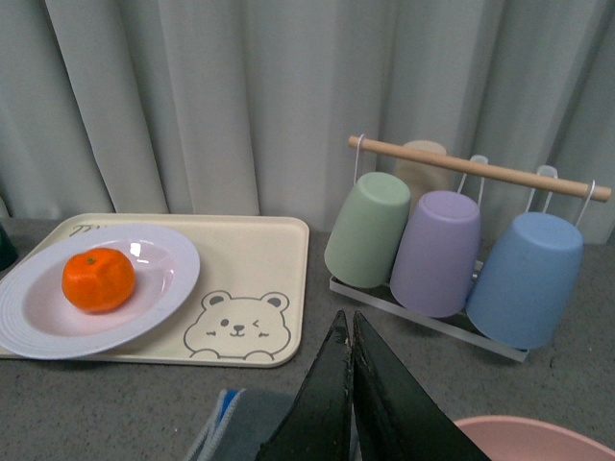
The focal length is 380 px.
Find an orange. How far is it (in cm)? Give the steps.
Position in the image: (99, 278)
Opposite edges: (98, 248), (98, 312)
Span in pixels = 312 - 248 = 64 px
Physical span ~ 7.3 cm
Depth = focal length * physical span / span in pixels = 380 * 7.3 / 64 = 43.3 cm
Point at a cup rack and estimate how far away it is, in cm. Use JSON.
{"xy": [457, 326], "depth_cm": 40.9}
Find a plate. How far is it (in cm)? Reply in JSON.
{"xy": [41, 326], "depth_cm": 41.5}
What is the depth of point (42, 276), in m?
0.469
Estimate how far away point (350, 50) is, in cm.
45.2
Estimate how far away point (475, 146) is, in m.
0.551
